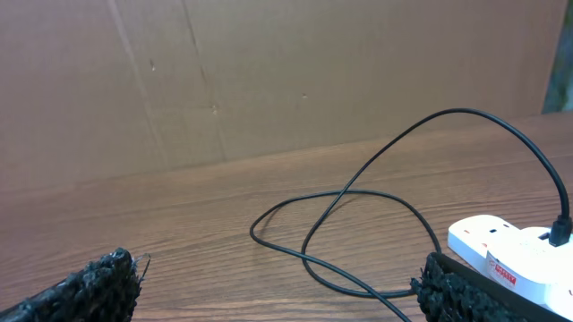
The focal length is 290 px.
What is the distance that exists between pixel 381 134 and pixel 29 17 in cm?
73.9

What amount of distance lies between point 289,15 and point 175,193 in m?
0.404

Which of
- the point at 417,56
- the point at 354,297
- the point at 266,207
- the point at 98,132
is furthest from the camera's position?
the point at 98,132

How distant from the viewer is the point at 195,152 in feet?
2.158

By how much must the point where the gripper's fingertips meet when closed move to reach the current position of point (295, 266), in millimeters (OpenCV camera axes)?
(13, 91, 248)

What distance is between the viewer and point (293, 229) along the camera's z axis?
403 mm

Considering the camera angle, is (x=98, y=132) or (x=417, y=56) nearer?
(x=417, y=56)

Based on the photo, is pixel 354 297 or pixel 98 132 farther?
pixel 98 132

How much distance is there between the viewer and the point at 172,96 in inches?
23.92

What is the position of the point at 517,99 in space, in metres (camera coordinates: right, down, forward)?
(0.478, -0.123, 0.589)

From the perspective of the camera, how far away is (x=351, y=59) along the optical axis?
568 millimetres

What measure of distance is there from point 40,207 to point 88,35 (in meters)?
0.375

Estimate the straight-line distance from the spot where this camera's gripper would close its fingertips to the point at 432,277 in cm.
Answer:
4.7

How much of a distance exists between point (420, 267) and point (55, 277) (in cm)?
47.2

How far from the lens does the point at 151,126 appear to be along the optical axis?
63.6 cm

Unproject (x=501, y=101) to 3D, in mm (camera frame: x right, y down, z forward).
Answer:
(448, -119, 591)

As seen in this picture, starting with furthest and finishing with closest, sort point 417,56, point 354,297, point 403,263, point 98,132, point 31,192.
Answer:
point 31,192 > point 98,132 > point 417,56 > point 403,263 > point 354,297

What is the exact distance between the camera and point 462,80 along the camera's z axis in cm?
57.7

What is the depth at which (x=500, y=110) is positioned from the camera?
0.599m

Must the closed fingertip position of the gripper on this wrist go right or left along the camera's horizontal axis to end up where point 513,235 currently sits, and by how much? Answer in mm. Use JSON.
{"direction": "right", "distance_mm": 207}

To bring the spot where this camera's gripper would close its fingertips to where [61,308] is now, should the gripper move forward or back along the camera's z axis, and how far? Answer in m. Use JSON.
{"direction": "back", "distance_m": 0.033}

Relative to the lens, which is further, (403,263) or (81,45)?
(81,45)

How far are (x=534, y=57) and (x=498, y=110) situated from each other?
0.111m

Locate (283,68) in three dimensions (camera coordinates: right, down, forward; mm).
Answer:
(-1, -182, 579)

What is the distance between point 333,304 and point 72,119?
66.2 centimetres

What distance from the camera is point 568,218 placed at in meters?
0.226

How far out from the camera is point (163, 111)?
2.039 feet
